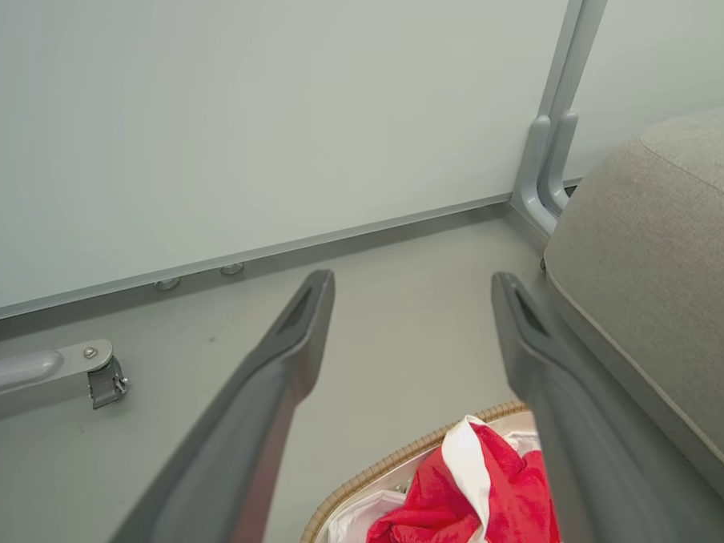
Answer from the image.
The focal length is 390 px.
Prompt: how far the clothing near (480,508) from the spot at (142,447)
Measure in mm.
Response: approximately 454 mm

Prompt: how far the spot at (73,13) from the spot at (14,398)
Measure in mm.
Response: approximately 518 mm

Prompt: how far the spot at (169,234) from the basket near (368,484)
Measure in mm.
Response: approximately 467 mm

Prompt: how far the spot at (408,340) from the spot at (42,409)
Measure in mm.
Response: approximately 545 mm

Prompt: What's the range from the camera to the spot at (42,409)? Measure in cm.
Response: approximately 56.6 cm

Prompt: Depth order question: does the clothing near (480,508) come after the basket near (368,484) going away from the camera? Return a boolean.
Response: false

